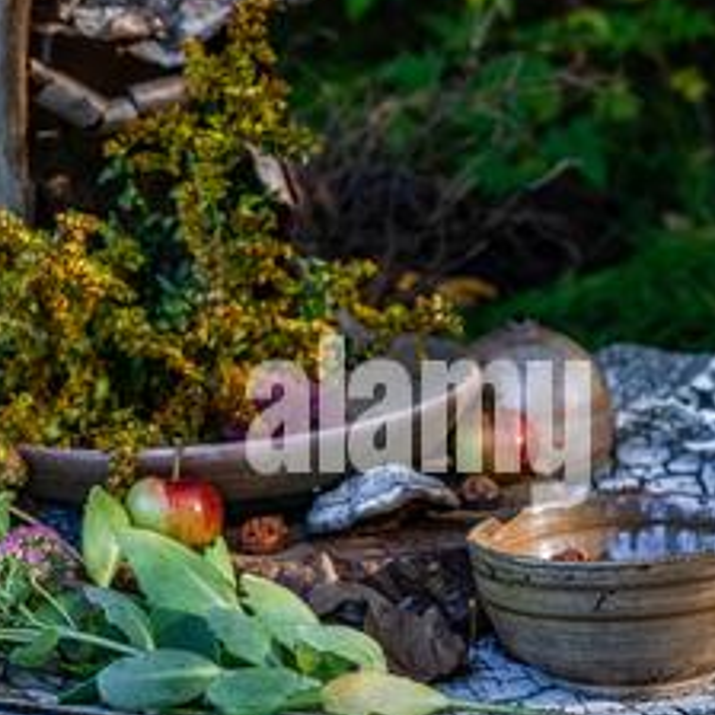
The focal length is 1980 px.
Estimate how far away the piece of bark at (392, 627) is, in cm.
222.9
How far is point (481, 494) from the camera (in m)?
2.569
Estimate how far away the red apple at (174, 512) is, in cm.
240.6
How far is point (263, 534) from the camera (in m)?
2.481
